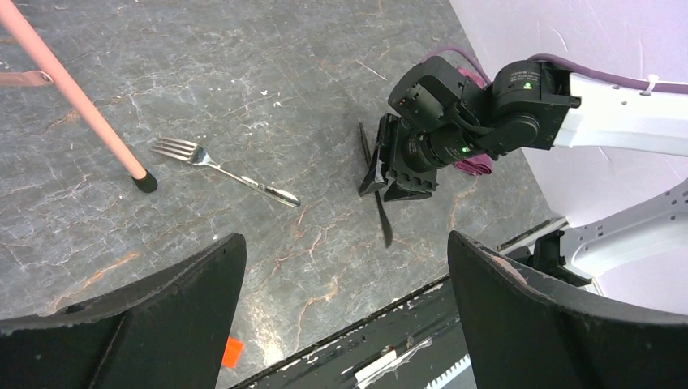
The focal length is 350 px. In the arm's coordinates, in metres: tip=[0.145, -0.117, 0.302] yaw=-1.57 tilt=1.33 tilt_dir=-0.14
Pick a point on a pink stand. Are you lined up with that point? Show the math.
Pink stand: at (53, 74)
Spot straight below the gripper: (216, 306)
Offset right in the image ≈ -0.161 m
Offset up in the image ≈ 0.142 m
Image right, in the arm's axes = (cos(yaw), sin(yaw)) = (cos(-1.57), sin(-1.57)) = (0.001, -1.000)
Image up, in the arm's axes = (-sin(yaw), cos(yaw)) = (1.000, 0.001)
Move = offset right · image right + offset up · image up = -0.161 · (0.001, -1.000) + 0.142 · (1.000, 0.001) = (0.142, 0.161) m
New position = tip + move = (0.145, -0.117) + (0.142, 0.161) = (0.287, 0.044) m
Length of the move = √(0.142² + 0.161²) = 0.215 m
Lined up (within 0.02 m)? 0.215 ≥ 0.02, so no
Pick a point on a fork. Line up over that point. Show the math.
Fork: at (185, 150)
Spot straight below the gripper: (216, 306)
Offset right in the image ≈ -0.063 m
Offset up in the image ≈ 0.175 m
Image right, in the arm's axes = (cos(yaw), sin(yaw)) = (cos(-1.57), sin(-1.57)) = (0.001, -1.000)
Image up, in the arm's axes = (-sin(yaw), cos(yaw)) = (1.000, 0.001)
Move = offset right · image right + offset up · image up = -0.063 · (0.001, -1.000) + 0.175 · (1.000, 0.001) = (0.175, 0.063) m
New position = tip + move = (0.145, -0.117) + (0.175, 0.063) = (0.320, -0.054) m
Length of the move = √(0.175² + 0.063²) = 0.186 m
Already lined up (within 0.02 m)? 0.186 ≥ 0.02, so no
